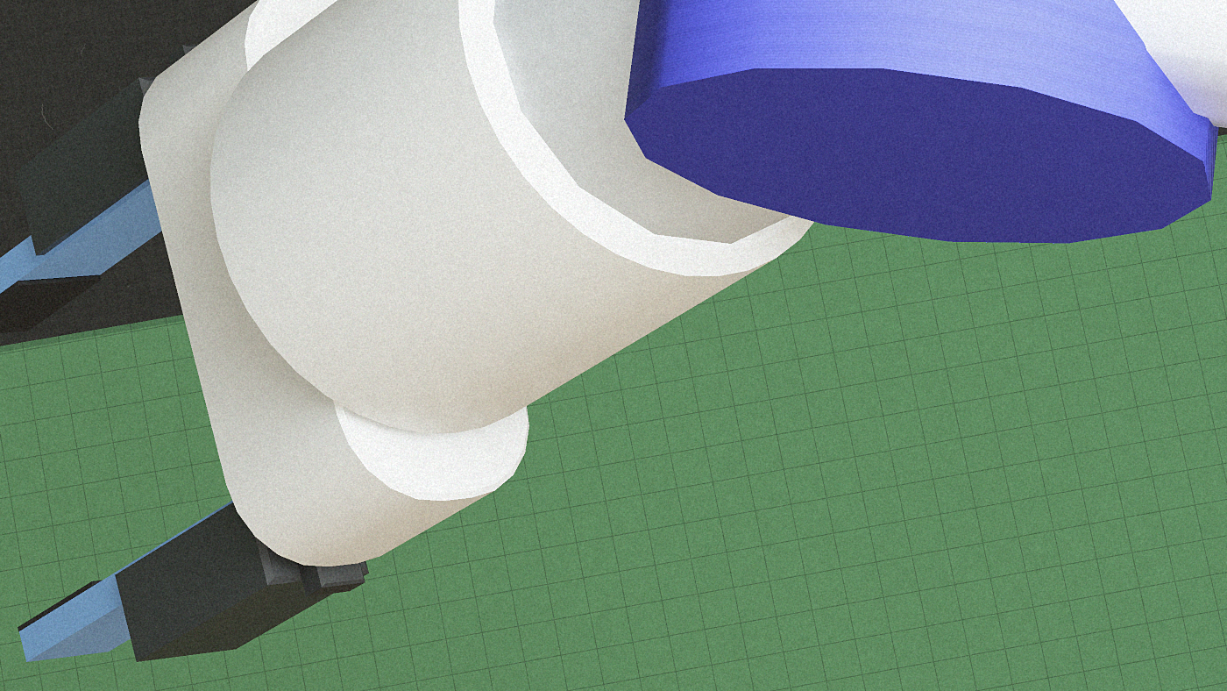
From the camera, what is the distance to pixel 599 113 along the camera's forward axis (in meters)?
0.731

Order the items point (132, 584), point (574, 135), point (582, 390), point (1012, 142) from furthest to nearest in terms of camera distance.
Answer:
point (582, 390), point (132, 584), point (574, 135), point (1012, 142)

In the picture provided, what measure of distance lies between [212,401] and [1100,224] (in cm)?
17.8

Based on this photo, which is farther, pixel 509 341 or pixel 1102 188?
pixel 509 341

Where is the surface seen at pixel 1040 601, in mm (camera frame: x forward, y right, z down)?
(1196, 100, 60)

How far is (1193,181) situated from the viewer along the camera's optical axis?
0.690 m

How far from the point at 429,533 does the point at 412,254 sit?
43.4cm

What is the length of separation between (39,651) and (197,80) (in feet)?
0.408

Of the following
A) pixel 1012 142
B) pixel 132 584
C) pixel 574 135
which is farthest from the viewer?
pixel 132 584

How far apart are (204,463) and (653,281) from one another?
456 mm

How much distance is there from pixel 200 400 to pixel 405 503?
1.300 feet

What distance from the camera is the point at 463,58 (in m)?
0.742

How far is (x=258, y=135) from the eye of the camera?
0.789 meters

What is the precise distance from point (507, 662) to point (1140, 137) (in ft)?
1.747

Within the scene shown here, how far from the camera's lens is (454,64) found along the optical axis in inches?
29.29

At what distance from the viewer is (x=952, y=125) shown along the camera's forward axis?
679 millimetres

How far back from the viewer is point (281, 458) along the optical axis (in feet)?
2.679

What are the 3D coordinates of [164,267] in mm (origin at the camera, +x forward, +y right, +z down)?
(2094, -185, -32)

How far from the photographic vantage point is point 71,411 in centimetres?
119.7

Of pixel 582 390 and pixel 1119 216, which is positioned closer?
pixel 1119 216

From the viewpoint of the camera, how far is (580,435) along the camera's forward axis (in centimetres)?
120.1

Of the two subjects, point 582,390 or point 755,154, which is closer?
point 755,154

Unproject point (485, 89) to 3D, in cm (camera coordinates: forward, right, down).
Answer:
(74.0, -1.9, -3.7)
